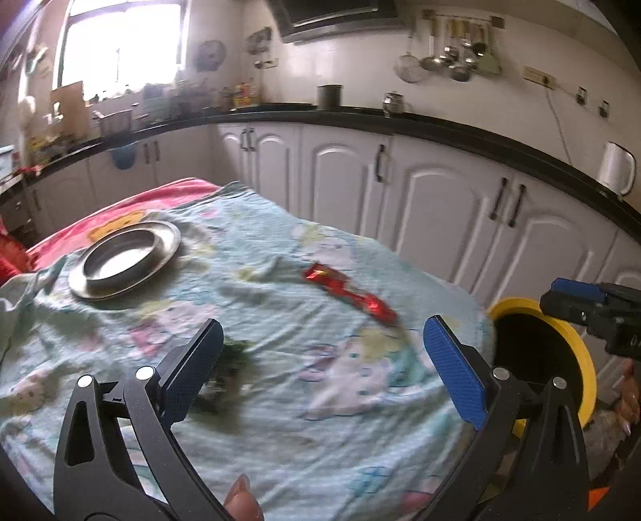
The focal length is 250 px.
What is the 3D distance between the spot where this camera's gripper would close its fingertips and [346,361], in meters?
0.093

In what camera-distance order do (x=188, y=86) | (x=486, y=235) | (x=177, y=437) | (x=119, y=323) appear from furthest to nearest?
(x=188, y=86) → (x=486, y=235) → (x=119, y=323) → (x=177, y=437)

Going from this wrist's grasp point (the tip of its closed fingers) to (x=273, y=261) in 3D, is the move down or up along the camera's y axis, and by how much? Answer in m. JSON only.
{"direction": "up", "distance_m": 0.028}

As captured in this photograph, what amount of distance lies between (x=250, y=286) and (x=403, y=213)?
652 millimetres

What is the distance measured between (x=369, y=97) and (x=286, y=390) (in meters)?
1.459

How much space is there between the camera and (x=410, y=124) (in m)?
0.625

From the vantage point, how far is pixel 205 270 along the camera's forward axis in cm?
28.3

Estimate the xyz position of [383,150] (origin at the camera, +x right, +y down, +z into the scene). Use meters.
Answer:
(0.207, -0.339, 0.734)

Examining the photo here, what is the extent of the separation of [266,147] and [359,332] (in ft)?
3.591

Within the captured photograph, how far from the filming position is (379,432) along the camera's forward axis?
14.4 centimetres

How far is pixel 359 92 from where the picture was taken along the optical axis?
1206mm

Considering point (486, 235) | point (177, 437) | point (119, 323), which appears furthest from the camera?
point (486, 235)

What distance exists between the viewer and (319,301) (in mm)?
260

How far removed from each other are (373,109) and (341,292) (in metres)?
1.271

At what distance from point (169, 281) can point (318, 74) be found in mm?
1617

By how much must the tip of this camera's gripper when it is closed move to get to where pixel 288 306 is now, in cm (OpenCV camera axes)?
(-3.2, 1.8, 12.1)

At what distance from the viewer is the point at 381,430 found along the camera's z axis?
0.475 ft

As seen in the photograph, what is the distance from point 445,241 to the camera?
0.722 meters

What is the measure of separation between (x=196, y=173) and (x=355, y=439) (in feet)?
5.427

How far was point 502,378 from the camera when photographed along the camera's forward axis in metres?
0.058

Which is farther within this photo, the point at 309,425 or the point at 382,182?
the point at 382,182

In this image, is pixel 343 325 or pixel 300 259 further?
pixel 300 259

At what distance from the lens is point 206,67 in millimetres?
1450

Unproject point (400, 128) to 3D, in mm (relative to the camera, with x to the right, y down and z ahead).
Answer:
(245, -386, 651)

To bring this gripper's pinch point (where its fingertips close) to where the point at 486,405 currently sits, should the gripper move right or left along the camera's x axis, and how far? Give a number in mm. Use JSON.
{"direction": "right", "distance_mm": 53}

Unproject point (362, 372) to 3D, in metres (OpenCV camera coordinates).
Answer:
(0.036, 0.099, 0.191)

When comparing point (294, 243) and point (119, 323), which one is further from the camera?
point (294, 243)
